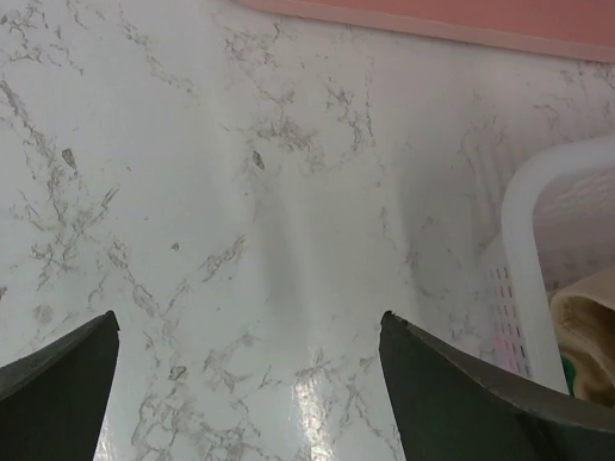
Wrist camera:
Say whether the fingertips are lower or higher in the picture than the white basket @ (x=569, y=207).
Lower.

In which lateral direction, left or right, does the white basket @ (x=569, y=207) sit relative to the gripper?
Right.

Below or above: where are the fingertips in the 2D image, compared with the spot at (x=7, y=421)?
Above.

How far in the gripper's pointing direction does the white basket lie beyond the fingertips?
110 millimetres.

